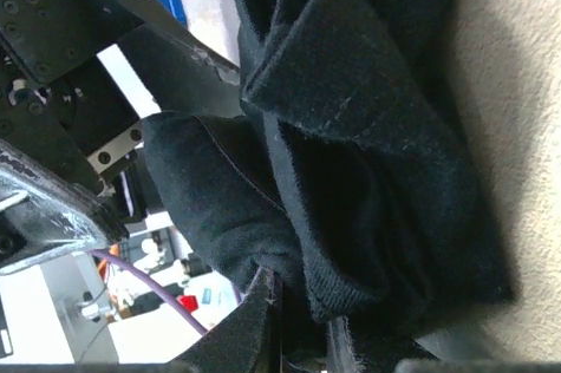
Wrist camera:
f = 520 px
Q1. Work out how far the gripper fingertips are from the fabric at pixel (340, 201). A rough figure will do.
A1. I'd put it at 5 centimeters.

